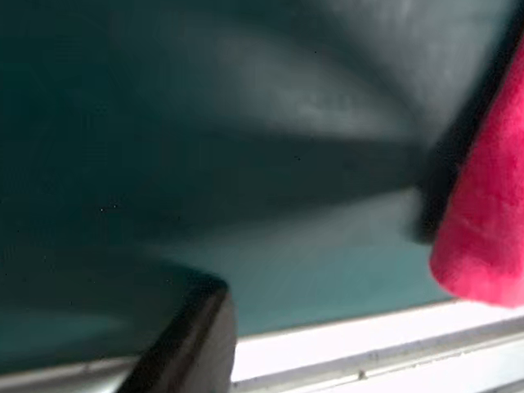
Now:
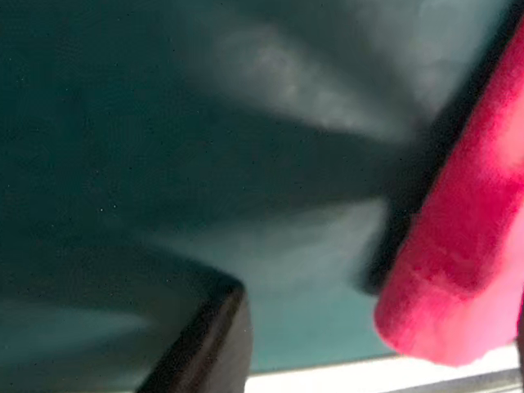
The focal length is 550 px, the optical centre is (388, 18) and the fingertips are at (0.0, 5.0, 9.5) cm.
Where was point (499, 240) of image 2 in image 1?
out of view
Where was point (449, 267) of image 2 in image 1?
[498, 214]
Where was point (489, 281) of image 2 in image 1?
out of view
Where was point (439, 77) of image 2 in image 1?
[474, 28]
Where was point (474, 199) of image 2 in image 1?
[519, 147]
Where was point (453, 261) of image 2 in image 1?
[502, 208]
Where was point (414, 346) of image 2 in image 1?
[470, 290]
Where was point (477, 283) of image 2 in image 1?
out of view
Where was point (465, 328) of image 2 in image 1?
[520, 271]
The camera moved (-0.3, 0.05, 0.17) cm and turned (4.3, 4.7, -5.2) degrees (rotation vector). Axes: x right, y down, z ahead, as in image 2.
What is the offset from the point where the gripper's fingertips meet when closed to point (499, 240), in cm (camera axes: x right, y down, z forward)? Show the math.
Match in image 1: out of view, so can't triangulate
Depth by eye ≈ 10.7 cm
Right of the camera ≈ 2.2 cm
Down from the camera ≈ 4.1 cm
From the fingertips = (right, down, depth) − fingertips = (2.2, 4.1, 10.7) − (0.0, 5.0, 9.5) = (2.2, -0.9, 1.2) cm
Between the fingers? maybe
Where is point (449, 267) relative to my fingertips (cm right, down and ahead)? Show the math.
Match in image 1: (498, 214)
Lens distortion: small, but non-square pixels can throw off triangulation
Depth by eye ≈ 10.5 cm
Right of the camera ≈ 1.2 cm
Down from the camera ≈ 4.5 cm
From the fingertips = (right, down, depth) − fingertips = (1.2, 4.5, 10.5) − (0.0, 5.0, 9.5) = (1.2, -0.5, 1.0) cm
Between the fingers? maybe
